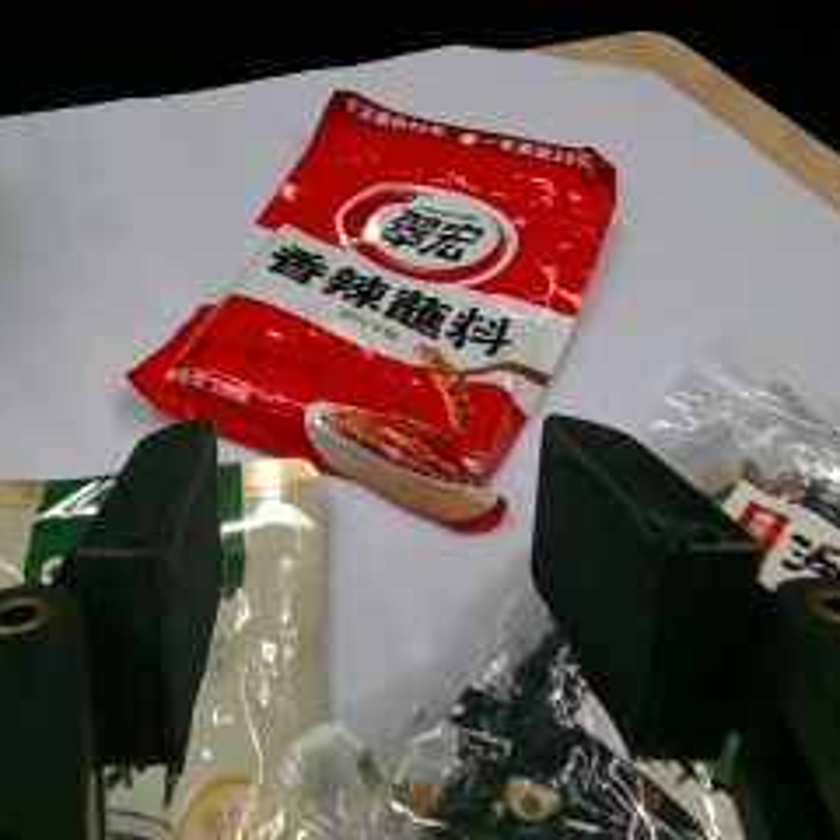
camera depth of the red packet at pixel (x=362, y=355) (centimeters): 30.6
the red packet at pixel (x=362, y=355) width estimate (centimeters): 15.0
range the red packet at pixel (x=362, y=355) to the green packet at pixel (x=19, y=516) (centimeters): 14.2
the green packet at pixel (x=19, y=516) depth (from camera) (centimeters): 26.8
